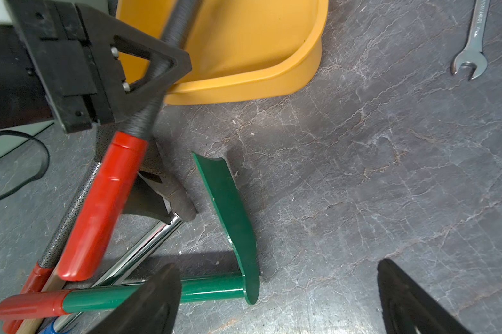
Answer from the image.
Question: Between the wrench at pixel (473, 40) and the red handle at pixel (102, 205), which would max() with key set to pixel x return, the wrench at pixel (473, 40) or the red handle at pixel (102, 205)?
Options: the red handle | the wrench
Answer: the wrench

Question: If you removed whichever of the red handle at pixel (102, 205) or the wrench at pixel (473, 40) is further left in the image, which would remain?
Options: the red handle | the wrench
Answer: the wrench

